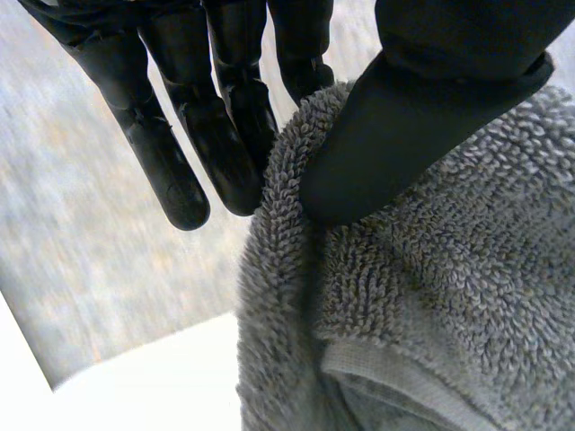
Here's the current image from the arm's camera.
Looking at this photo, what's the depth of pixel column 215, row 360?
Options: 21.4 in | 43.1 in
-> 21.4 in
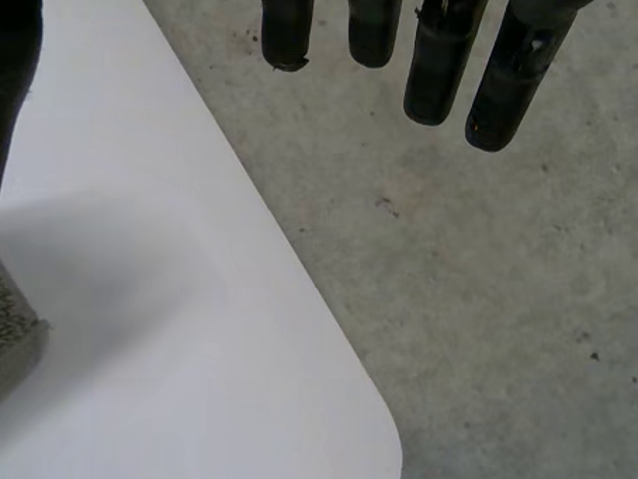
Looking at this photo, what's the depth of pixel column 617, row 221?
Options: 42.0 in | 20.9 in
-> 20.9 in
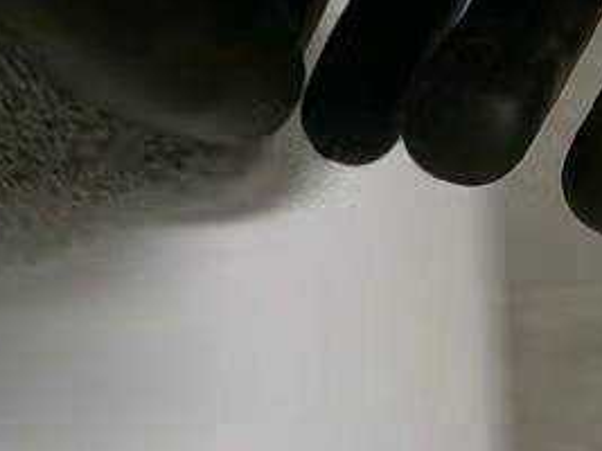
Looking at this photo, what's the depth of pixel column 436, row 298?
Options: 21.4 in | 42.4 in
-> 21.4 in
